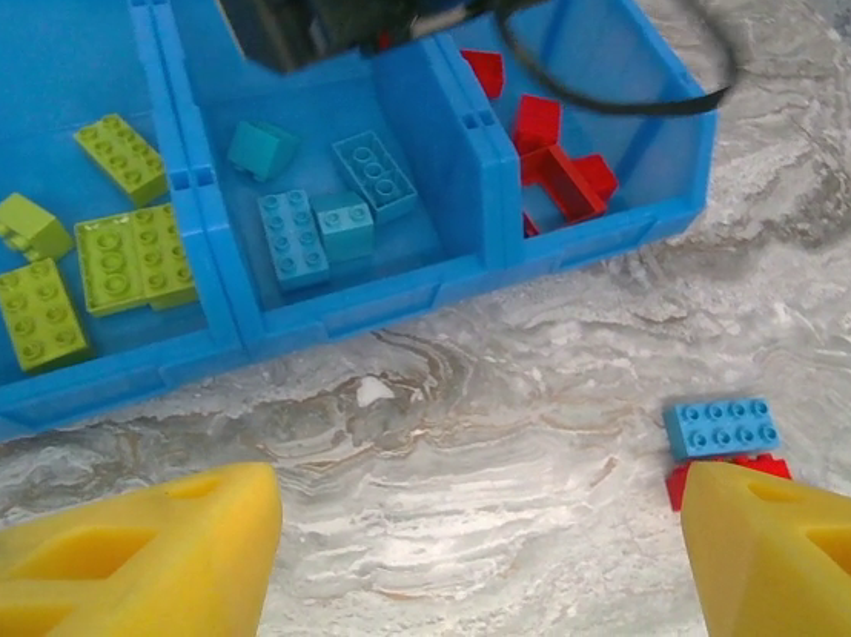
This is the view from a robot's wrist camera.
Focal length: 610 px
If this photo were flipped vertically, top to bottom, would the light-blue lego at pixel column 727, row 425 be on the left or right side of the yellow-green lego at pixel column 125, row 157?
Right
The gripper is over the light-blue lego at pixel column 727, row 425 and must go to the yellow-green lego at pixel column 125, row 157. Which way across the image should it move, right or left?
Left
